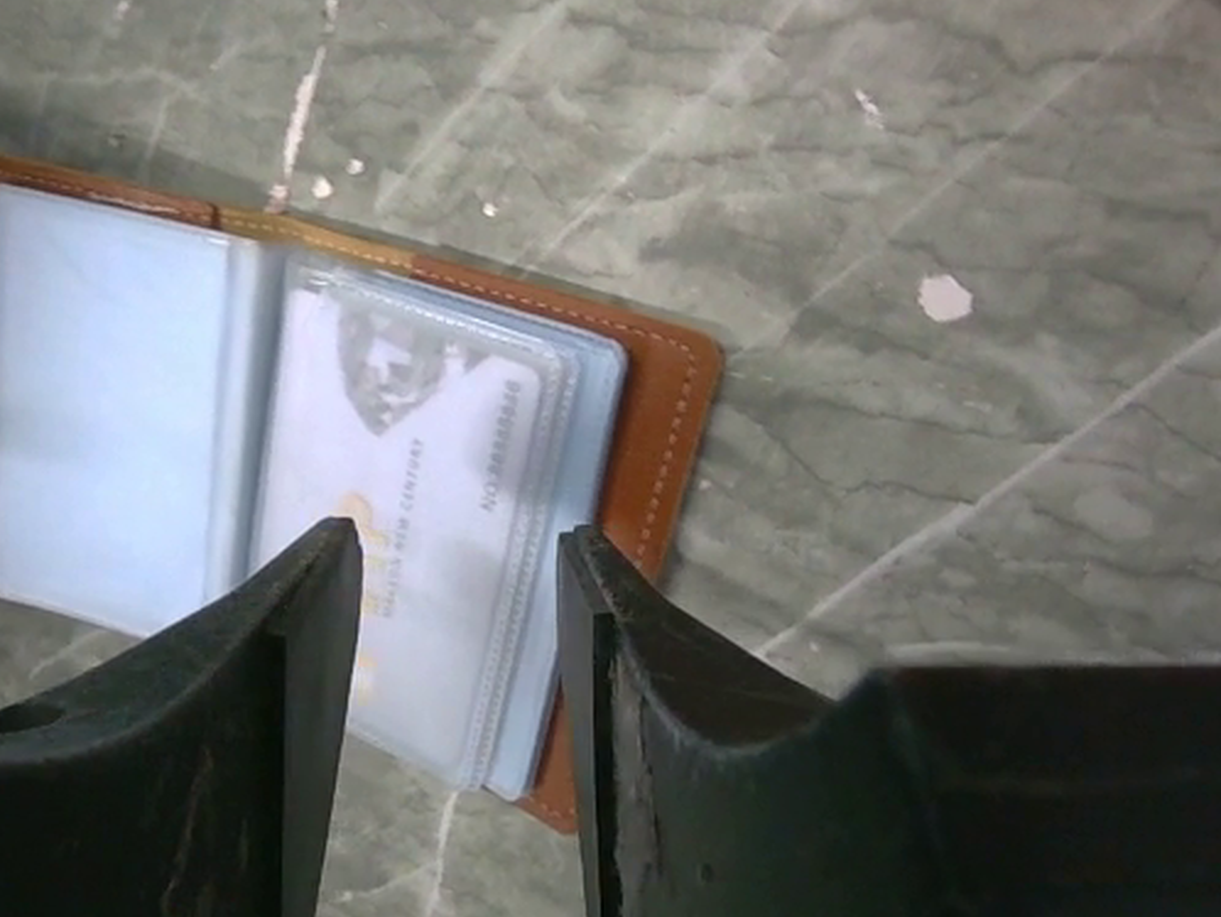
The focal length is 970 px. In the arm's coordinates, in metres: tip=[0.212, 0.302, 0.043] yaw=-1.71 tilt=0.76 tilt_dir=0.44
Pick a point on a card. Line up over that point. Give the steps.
Card: pixel (403, 486)
Going straight down, the gripper lands at: (540, 487)
Offset right in the image ≈ -0.028 m
Offset up in the image ≈ -0.004 m
Image right, in the arm's axes = (cos(yaw), sin(yaw)) = (cos(-1.71), sin(-1.71)) = (-0.139, -0.990)
Image up, in the arm's axes = (-sin(yaw), cos(yaw)) = (0.990, -0.139)
Move = offset right * image right + offset up * image up = -0.028 * (-0.139, -0.990) + (-0.004) * (0.990, -0.139) = (0.000, 0.028) m
Goal = tip + move = (0.212, 0.302) + (0.000, 0.028) = (0.212, 0.330) m
Distance to move = sqrt(0.000^2 + 0.028^2) = 0.028 m
Lined up already (within 0.02 m)? 0.028 >= 0.02, so no
